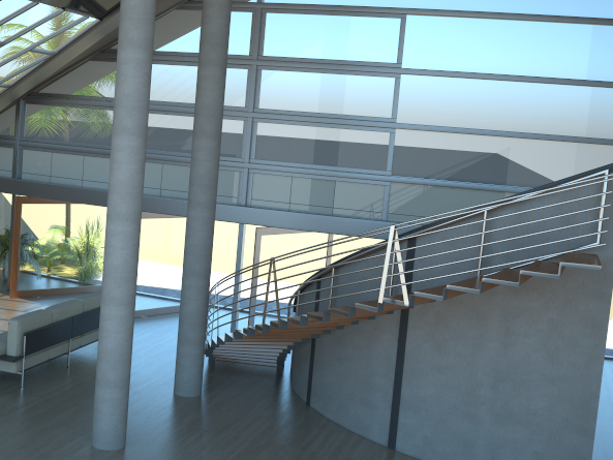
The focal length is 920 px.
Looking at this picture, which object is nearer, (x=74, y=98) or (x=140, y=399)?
(x=140, y=399)

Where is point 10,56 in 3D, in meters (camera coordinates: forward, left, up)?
(14.87, 4.91, 2.89)

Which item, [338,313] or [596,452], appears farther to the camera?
[596,452]

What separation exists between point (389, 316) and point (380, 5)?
632cm

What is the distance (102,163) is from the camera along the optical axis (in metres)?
16.8

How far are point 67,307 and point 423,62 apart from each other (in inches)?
273

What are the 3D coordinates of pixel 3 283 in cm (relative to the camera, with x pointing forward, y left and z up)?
(1862, 629, -112)

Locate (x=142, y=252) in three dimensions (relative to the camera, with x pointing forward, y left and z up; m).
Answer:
(16.55, 3.00, -0.42)

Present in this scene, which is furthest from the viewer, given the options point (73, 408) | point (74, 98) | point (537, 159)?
point (74, 98)

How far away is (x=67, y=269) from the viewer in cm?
1811

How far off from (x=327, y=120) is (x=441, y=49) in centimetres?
218

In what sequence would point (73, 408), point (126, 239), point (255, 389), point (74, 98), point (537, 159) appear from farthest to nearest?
1. point (74, 98)
2. point (537, 159)
3. point (255, 389)
4. point (73, 408)
5. point (126, 239)

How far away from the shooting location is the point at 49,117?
17.3 meters

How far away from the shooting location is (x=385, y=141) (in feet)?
50.5

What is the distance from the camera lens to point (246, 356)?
44.6 feet

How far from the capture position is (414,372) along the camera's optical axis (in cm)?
1078

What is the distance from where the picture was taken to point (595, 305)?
983 cm

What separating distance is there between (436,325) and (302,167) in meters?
5.74

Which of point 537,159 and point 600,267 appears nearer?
point 600,267

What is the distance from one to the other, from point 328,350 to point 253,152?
502 centimetres

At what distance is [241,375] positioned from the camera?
44.3 feet

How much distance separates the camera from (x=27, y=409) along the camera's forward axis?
11008 millimetres

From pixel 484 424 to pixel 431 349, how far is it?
98cm
